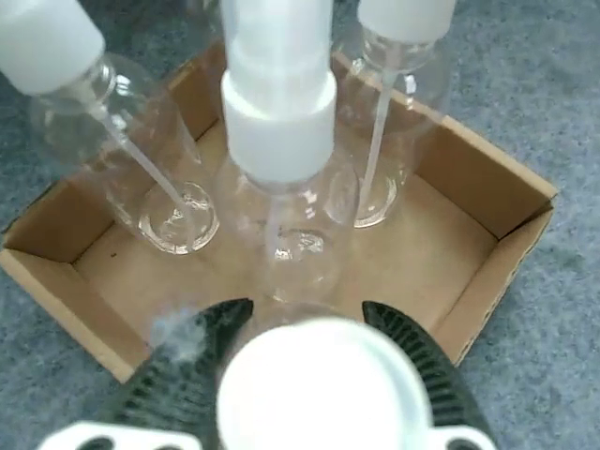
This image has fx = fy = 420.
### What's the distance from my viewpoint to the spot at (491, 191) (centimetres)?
18.0

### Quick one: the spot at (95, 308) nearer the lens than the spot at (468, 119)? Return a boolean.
true

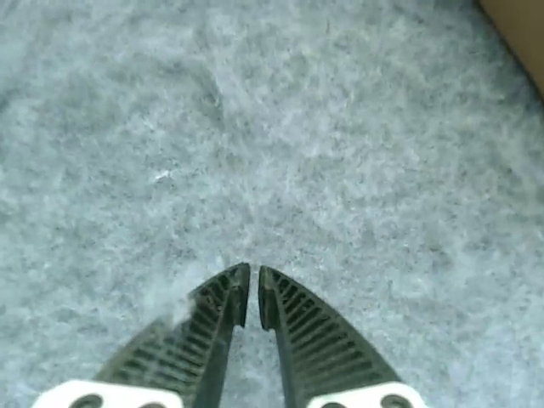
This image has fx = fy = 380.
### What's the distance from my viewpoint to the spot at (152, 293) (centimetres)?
13.5

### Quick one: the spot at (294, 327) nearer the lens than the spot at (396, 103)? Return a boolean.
true

